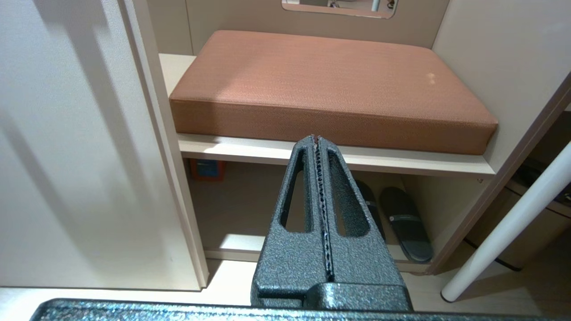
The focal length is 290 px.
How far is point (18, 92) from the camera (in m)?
0.405
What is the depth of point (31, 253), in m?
0.672
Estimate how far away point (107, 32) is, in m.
0.352
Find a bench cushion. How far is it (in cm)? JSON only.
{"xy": [272, 86], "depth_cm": 62.1}
